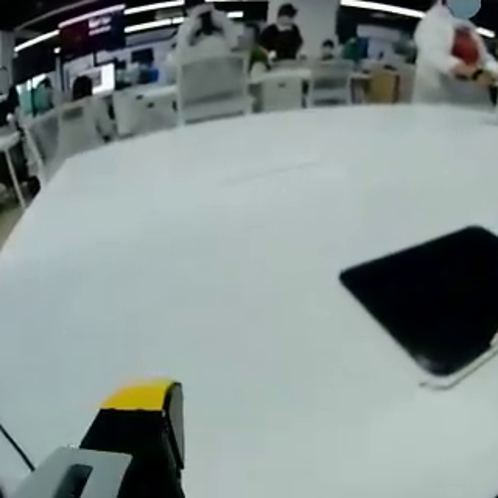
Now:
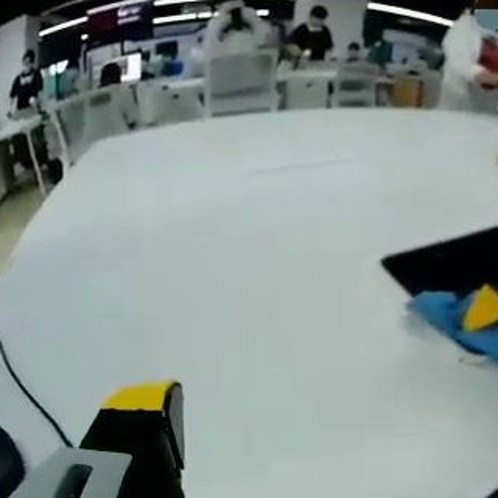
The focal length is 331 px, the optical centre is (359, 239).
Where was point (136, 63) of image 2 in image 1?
[109, 73]
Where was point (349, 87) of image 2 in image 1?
[324, 86]
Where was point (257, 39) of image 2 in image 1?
[229, 42]
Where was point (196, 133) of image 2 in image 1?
[171, 141]
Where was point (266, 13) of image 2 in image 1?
[240, 15]
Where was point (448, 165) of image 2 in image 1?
[420, 162]
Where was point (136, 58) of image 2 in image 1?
[109, 68]
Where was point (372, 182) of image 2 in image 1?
[337, 186]
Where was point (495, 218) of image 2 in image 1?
[471, 217]
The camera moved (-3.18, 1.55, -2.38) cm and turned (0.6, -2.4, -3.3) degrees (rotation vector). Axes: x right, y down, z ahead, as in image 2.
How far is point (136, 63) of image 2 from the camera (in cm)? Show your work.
Same point in image 1: (109, 73)
Lens distortion: too large to triangulate
Depth ~ 206.0 cm
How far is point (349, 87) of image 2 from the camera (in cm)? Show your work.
Same point in image 1: (324, 86)
Lens distortion: too large to triangulate
Depth ~ 333.0 cm
